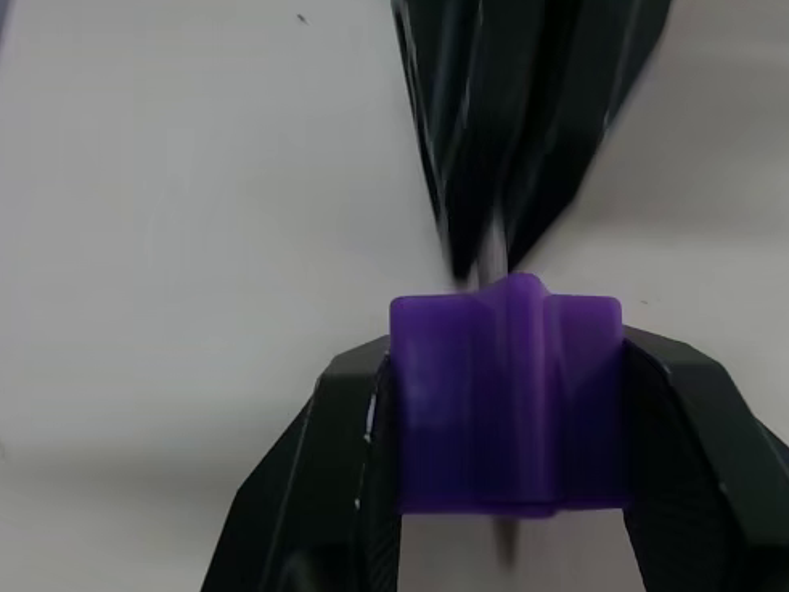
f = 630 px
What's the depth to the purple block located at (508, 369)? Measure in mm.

79 mm

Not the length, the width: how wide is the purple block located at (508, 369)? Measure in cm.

2.9 cm

